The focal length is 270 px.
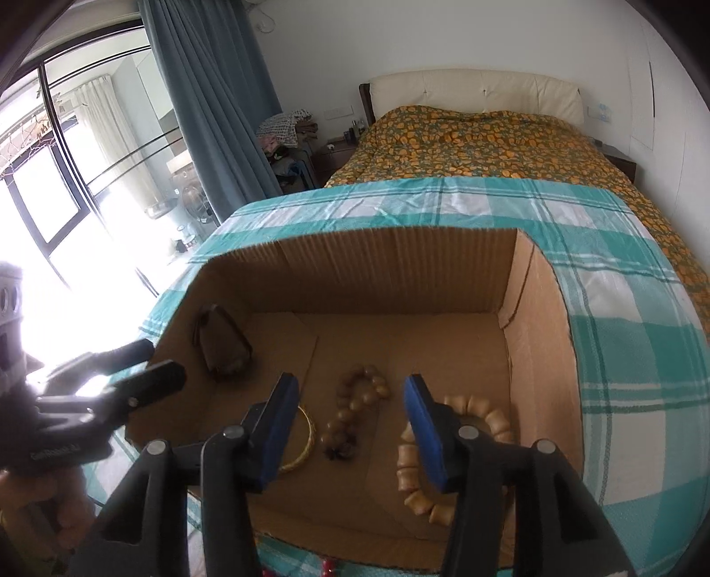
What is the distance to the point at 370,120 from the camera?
6.008ft

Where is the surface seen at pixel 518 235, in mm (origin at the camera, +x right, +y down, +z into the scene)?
(120, -51, 163)

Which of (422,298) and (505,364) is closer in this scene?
(505,364)

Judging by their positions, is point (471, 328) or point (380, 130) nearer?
point (471, 328)

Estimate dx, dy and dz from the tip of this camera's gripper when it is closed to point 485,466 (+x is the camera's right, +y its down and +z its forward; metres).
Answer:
(0.036, 0.007, -0.071)

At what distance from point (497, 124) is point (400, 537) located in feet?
6.64

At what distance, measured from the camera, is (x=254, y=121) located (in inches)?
71.78

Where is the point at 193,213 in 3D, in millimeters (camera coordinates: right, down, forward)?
(-1506, -900, 2208)

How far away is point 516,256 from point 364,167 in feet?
4.75

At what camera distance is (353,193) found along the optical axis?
490 mm

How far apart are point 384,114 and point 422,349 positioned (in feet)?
6.95

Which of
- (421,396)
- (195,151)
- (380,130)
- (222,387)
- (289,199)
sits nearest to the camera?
(421,396)

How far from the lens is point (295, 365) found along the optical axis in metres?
0.25

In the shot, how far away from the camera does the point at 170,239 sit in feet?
8.21

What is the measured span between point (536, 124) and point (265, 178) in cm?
193.0

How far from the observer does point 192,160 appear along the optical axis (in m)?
1.30

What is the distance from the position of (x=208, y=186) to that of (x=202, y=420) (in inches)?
65.58

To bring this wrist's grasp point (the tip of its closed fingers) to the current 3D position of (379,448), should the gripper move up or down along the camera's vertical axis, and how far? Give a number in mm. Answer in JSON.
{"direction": "down", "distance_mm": 65}

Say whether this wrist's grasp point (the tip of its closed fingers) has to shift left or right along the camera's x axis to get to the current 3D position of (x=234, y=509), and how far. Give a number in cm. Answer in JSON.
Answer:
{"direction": "left", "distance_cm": 2.7}

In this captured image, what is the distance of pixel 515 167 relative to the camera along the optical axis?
3.440ft

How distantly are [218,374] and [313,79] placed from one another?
2.49 m

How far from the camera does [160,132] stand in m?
1.82

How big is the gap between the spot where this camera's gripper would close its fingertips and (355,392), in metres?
0.09

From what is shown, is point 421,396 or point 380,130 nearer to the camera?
point 421,396

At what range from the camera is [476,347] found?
0.21 m

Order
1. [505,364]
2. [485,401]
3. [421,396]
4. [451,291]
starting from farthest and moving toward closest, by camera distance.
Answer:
[451,291] > [505,364] > [485,401] > [421,396]

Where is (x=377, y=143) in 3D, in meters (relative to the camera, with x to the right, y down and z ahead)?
(0.189, -1.101, 1.589)
